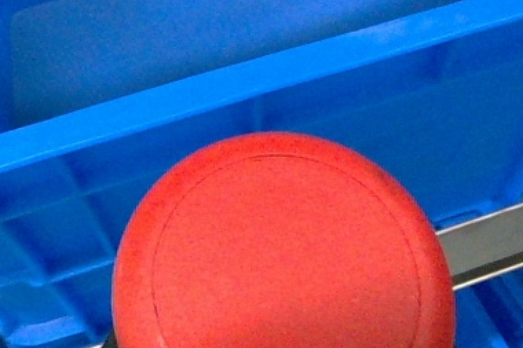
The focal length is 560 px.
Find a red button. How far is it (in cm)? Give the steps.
Pixel: (285, 295)
Endpoints: (112, 294), (453, 294)
Apparent size = 453 − 112 = 341 px
Actual size ≈ 4.0 cm
Distance from the camera = focal length × actual size / apparent size = 560 × 4.0 / 341 = 6.6 cm
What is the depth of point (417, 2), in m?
0.434
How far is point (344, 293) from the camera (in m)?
0.063
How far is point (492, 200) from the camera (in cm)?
28.7
